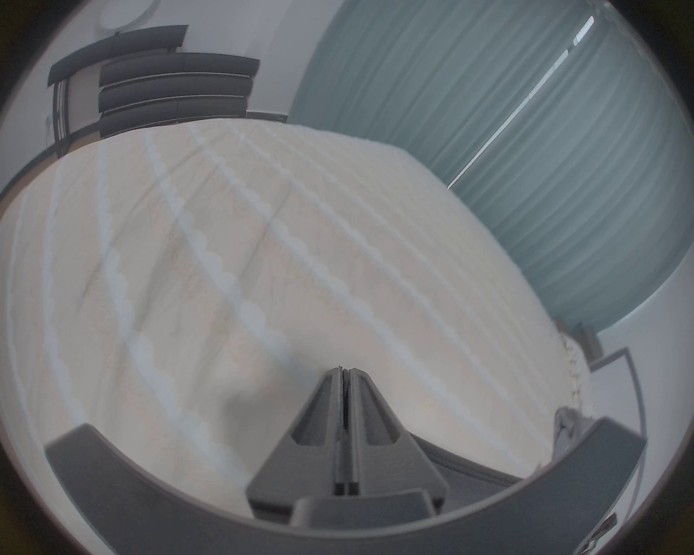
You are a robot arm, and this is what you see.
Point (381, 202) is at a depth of 32 centimeters.
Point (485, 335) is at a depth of 25 centimeters.
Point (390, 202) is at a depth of 34 centimeters.
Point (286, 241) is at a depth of 18 centimeters.
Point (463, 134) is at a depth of 86 centimeters.
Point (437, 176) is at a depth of 108 centimeters.
